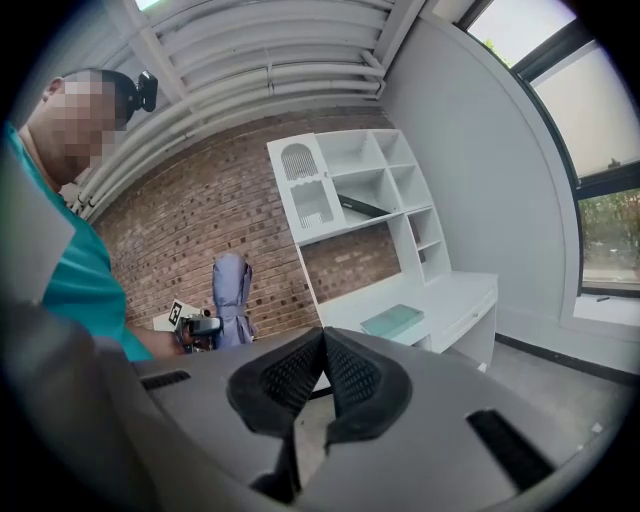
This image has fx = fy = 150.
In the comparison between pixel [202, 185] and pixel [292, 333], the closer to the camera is pixel [292, 333].
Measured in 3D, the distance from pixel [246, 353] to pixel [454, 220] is 1567 mm.
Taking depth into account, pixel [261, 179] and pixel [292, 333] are 1253 mm apart.
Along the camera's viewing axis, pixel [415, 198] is 1038 mm out.
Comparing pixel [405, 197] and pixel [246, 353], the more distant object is pixel [405, 197].
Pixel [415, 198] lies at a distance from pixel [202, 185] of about 1730 mm.
